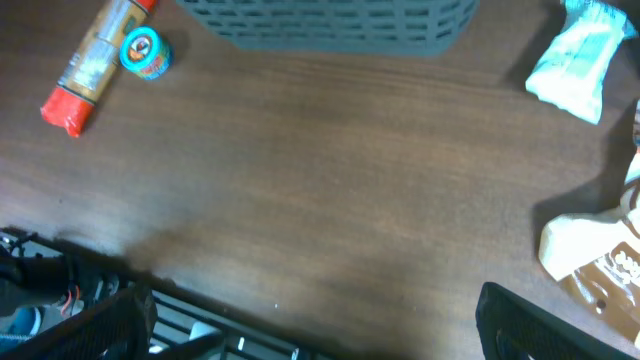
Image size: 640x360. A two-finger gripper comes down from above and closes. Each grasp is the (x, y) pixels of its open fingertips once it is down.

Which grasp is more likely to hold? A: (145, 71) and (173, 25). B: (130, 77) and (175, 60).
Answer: B

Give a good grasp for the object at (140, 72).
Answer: [[134, 79], [168, 36]]

